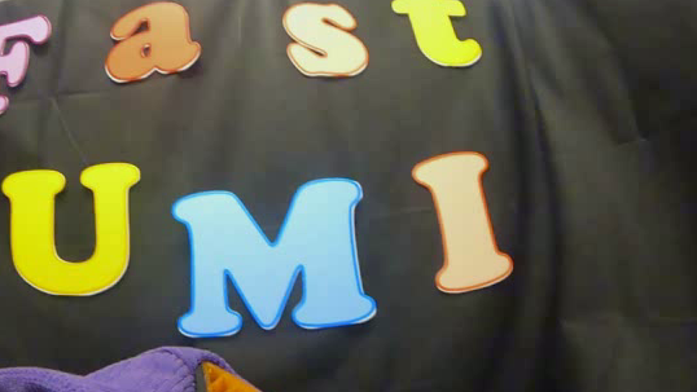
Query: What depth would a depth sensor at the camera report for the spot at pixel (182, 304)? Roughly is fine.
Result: 28 inches.
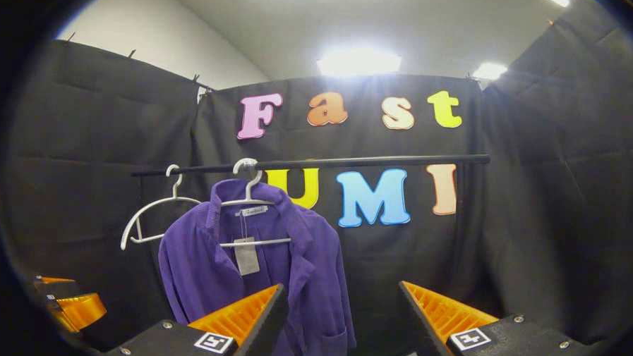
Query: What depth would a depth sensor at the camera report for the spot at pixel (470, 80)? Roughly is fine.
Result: 42 inches.
